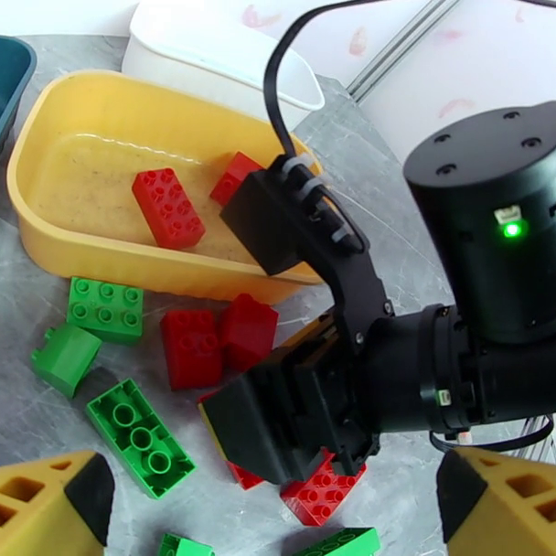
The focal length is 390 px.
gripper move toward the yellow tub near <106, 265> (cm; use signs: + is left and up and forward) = (10.0, 0.1, 13.1)
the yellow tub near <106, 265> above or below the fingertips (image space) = above
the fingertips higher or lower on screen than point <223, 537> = higher
